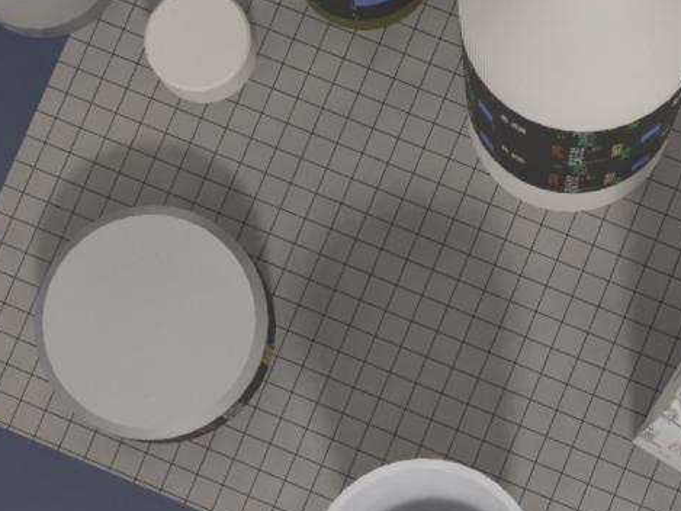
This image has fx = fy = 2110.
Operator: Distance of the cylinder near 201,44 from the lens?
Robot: 78.4 centimetres
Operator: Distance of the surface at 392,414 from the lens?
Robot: 78.1 centimetres
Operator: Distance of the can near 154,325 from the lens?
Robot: 75.7 centimetres
